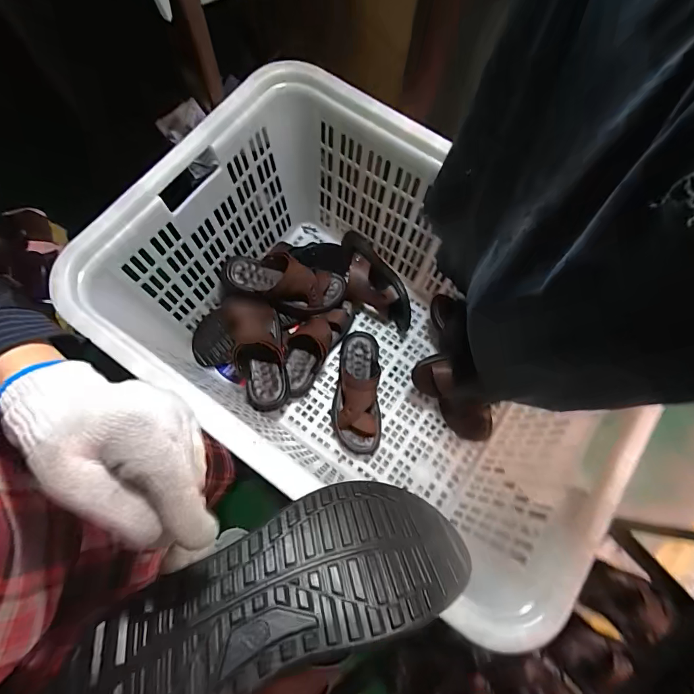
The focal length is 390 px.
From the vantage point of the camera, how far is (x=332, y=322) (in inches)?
37.03

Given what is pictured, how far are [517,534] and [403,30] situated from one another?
1087 millimetres

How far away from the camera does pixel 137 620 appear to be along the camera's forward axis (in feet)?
0.838

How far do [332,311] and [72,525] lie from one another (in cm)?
70.1

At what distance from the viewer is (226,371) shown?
3.115 feet

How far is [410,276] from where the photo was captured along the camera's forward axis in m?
1.003

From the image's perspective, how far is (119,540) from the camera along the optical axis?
13.98 inches

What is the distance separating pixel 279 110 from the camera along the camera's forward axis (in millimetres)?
732

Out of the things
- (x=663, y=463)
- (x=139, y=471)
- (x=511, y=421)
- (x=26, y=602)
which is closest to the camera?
(x=139, y=471)

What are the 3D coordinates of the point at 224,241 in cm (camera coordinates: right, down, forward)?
(-27.3, -23.4, 86.8)

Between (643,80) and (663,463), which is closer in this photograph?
(643,80)

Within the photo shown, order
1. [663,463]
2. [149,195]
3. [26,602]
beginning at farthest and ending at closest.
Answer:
[663,463], [149,195], [26,602]

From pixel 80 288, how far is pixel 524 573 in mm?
771

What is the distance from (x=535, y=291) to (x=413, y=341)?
1.911 feet

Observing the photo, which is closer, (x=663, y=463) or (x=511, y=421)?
(x=511, y=421)

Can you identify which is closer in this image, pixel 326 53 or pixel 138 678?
pixel 138 678

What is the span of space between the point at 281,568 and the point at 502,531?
48.5cm

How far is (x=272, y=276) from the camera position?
893 mm

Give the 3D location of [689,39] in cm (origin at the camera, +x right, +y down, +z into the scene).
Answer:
(20.2, -18.2, 23.0)

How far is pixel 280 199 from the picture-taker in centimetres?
95.8

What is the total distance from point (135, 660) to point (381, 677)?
0.955 m

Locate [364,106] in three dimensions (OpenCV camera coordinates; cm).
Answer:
(3.1, -42.0, 68.3)

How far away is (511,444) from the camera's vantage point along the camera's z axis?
832mm
